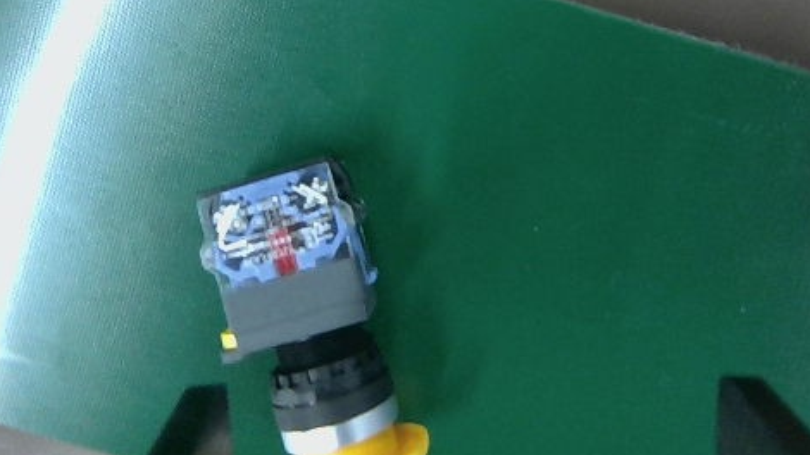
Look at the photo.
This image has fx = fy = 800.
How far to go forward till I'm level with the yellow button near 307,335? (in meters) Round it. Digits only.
0.03
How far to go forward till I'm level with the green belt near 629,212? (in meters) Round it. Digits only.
0.06
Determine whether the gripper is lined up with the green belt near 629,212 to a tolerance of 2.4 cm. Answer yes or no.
No.
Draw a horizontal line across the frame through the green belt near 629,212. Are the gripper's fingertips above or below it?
Below.
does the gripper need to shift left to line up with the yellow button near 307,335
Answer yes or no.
Yes.
